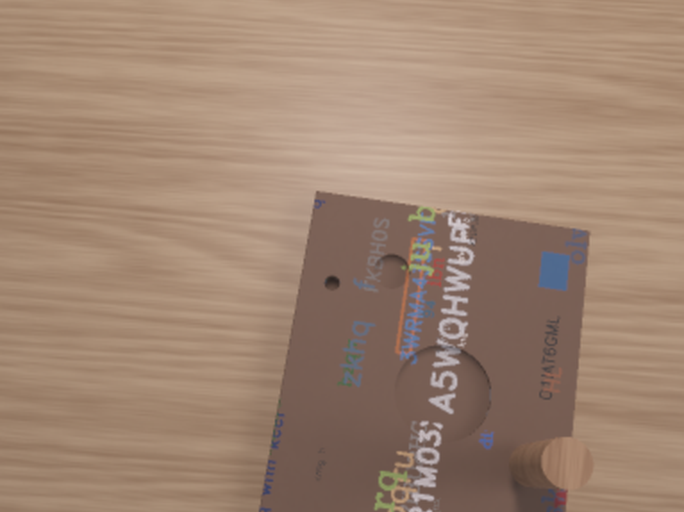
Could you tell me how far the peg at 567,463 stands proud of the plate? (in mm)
60 mm
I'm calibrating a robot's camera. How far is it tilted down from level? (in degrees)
74°
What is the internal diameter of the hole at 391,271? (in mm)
16 mm
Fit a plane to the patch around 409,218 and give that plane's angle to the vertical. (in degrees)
90°
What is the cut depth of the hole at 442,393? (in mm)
3 mm
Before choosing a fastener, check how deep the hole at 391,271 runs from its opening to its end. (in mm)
3 mm
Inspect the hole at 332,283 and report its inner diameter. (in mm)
7 mm
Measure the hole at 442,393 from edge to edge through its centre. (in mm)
42 mm
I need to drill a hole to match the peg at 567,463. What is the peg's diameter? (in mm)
18 mm
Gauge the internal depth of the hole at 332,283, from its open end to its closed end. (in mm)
6 mm
